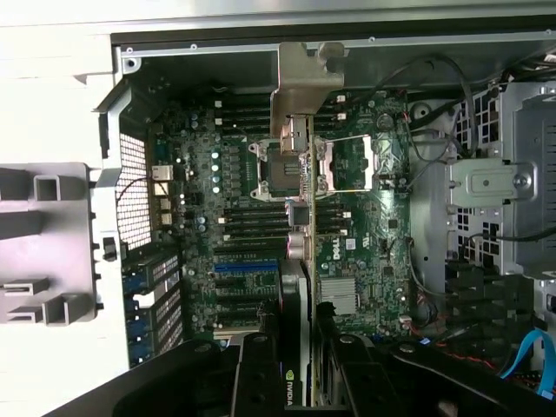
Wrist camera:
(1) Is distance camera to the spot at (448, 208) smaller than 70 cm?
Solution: yes
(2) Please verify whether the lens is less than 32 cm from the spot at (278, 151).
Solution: no
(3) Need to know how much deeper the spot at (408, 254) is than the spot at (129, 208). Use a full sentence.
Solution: Behind the spot at (129, 208), at a greater camera distance, sits the spot at (408, 254), by 6.2 cm.
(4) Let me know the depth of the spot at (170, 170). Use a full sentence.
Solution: Relative to the camera, the spot at (170, 170) sits at a depth of 38.5 cm.
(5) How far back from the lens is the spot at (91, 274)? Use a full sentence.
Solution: The camera sees the spot at (91, 274) at a depth of 43.9 cm.
